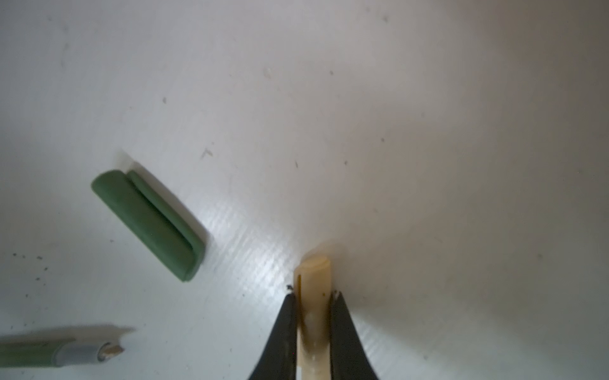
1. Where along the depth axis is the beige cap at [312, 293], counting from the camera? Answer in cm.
I'd estimate 8.8 cm.
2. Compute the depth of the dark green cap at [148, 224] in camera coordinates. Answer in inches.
3.7 in.
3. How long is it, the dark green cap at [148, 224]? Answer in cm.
Around 5.6 cm, longest side.
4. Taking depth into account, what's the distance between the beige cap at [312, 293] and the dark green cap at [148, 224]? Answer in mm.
Looks like 76 mm.
